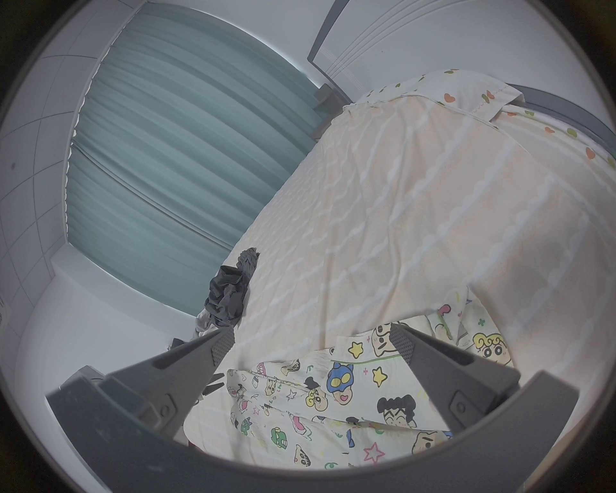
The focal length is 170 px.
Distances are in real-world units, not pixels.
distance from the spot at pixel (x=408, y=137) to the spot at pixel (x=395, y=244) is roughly 7.6 inches
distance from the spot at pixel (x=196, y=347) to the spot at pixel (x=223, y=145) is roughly 62.2 inches
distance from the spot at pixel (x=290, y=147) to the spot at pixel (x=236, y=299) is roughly 50.6 inches
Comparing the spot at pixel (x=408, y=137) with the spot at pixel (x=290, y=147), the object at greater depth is the spot at pixel (x=290, y=147).
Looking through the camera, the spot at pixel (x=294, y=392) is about 9.0 inches away.
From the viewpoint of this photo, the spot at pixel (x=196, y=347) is 2.2 inches away.
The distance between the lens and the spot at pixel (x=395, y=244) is 9.6 inches.
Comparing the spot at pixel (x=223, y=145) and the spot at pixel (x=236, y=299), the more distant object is the spot at pixel (x=223, y=145).
